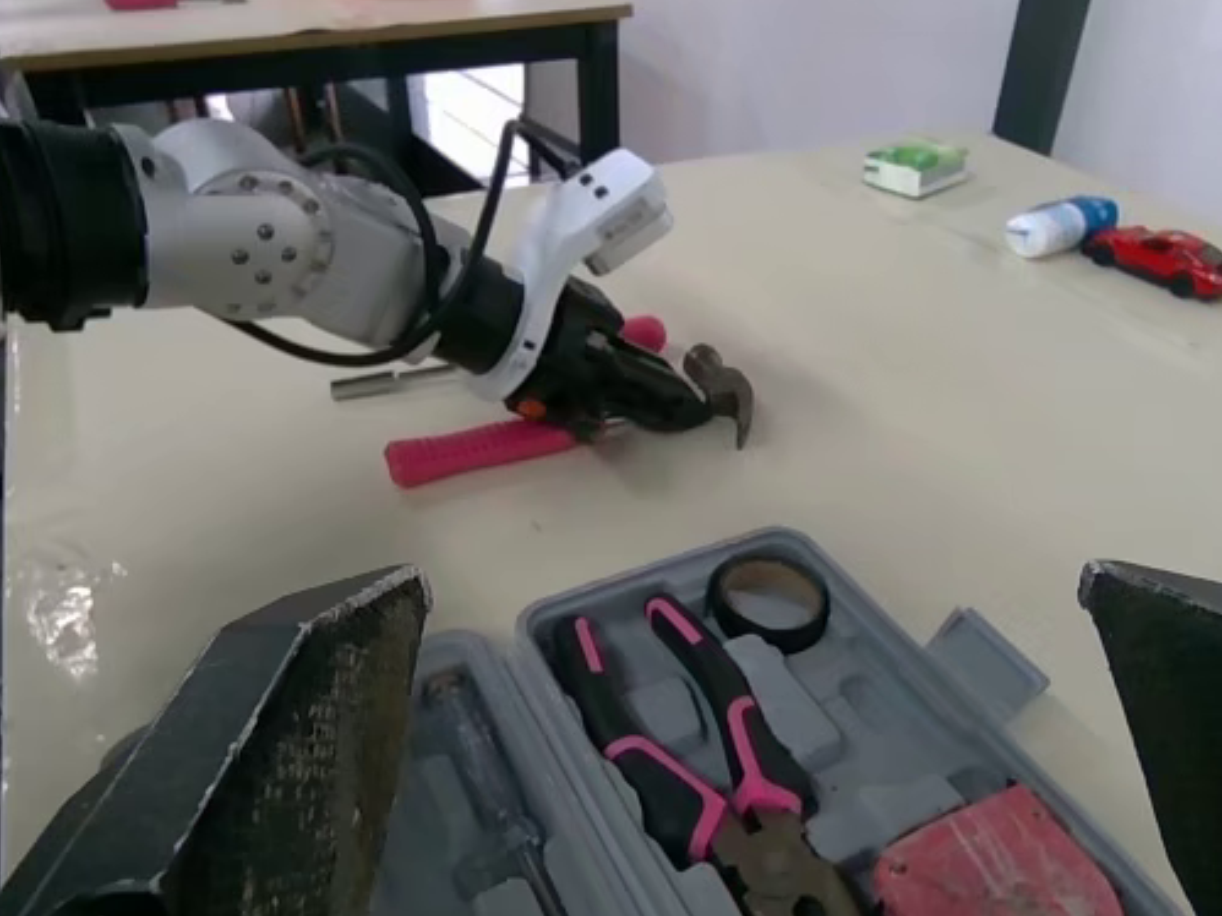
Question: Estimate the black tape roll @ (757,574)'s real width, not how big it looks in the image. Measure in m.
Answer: Looks like 0.044 m.

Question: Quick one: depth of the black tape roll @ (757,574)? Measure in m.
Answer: Estimated at 0.356 m.

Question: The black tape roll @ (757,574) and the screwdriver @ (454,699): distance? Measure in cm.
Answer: ~11.9 cm

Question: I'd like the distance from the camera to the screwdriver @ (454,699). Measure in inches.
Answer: I'd estimate 12.4 in.

